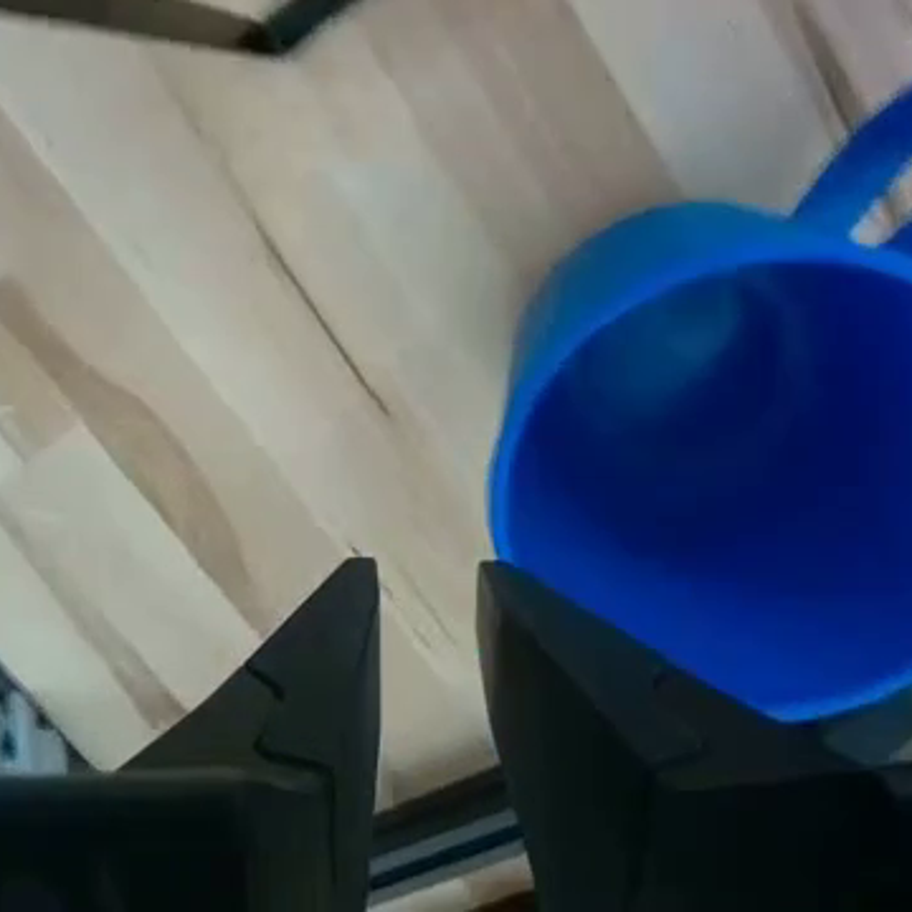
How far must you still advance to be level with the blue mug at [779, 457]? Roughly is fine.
To be level with the blue mug at [779, 457], the gripper must still advance 9 centimeters.
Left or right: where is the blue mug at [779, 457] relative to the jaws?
Compared with the jaws, the blue mug at [779, 457] is off to the right.
